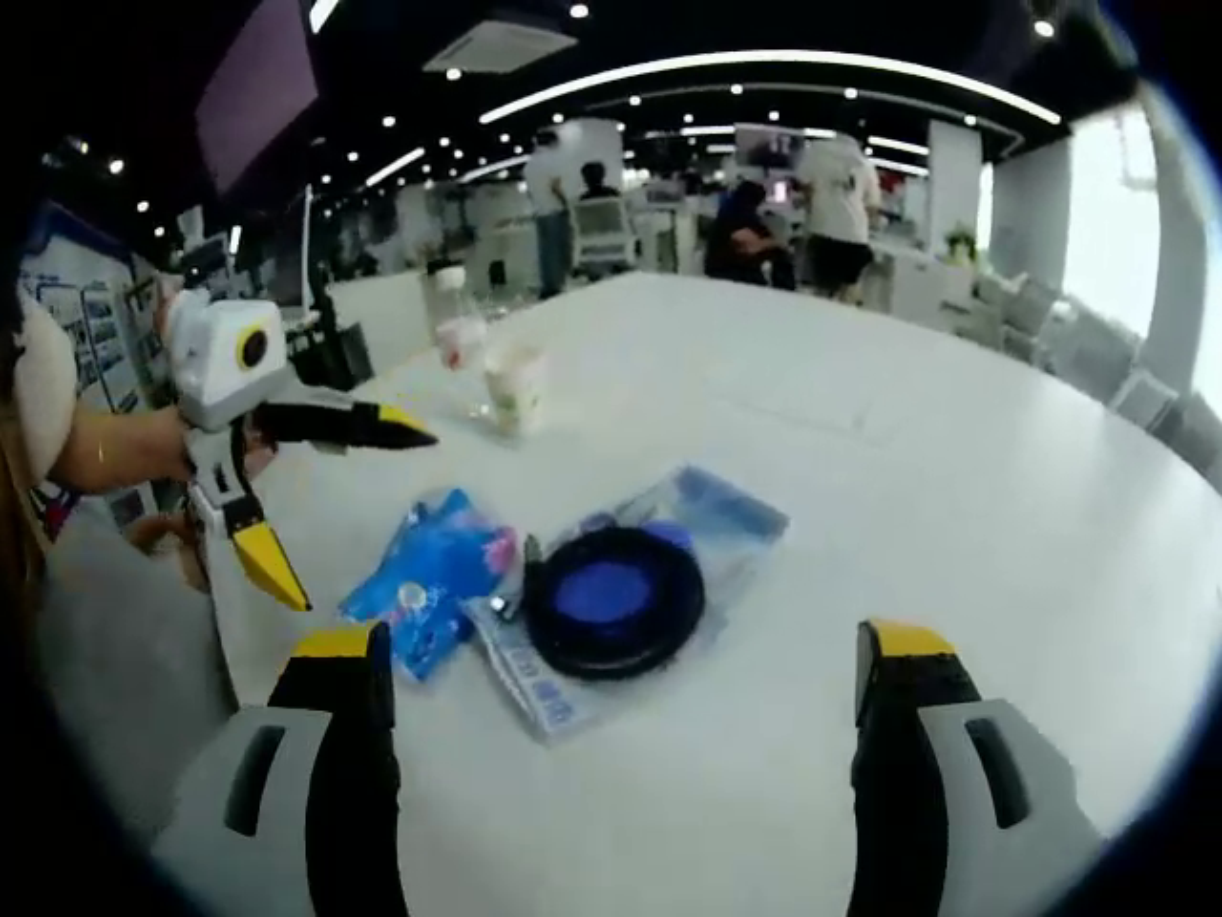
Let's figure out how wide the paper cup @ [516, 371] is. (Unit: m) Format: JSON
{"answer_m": 0.054}

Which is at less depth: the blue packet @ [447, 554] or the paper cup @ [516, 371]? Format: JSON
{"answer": "blue packet"}

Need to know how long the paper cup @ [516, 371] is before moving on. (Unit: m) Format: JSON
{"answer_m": 0.098}

